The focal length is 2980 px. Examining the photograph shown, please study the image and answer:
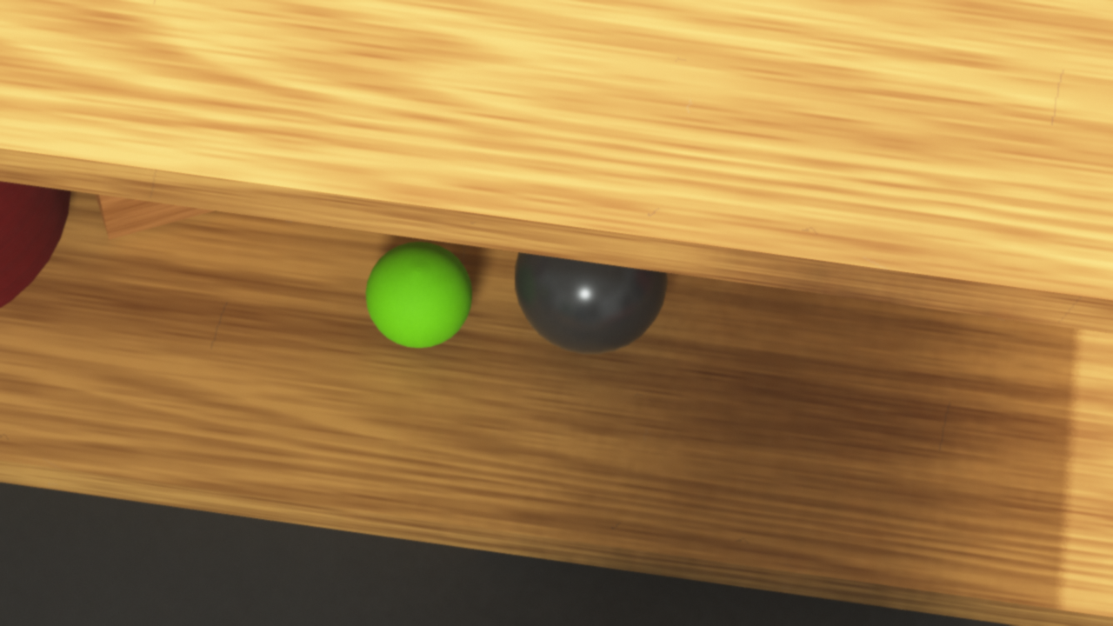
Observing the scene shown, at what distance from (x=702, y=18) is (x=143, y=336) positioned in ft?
0.699

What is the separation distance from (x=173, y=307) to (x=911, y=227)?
0.805 ft

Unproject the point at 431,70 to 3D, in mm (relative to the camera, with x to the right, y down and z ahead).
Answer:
(-26, -51, 630)

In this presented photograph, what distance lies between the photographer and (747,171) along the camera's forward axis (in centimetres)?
62.1

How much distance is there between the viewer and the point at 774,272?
619 millimetres

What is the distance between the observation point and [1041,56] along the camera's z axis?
2.086 ft

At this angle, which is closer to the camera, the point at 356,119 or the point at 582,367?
the point at 356,119

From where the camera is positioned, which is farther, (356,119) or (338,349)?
(338,349)

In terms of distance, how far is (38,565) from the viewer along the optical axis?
0.768 meters

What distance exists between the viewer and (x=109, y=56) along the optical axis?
62.9 centimetres

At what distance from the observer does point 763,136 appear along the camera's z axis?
625mm

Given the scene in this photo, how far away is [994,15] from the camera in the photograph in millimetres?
640

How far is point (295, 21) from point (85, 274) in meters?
0.179

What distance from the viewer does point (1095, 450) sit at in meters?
0.776

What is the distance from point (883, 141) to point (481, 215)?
0.086 m

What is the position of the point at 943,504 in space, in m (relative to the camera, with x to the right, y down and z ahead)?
(0.100, 0.049, 0.767)

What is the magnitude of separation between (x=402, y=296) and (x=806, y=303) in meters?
0.111

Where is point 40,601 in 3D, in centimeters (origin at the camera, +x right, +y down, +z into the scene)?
(-13.2, 7.4, 76.3)

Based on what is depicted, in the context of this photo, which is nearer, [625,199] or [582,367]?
[625,199]

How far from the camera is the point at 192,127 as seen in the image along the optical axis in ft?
2.040

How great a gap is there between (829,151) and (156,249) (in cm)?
23.8
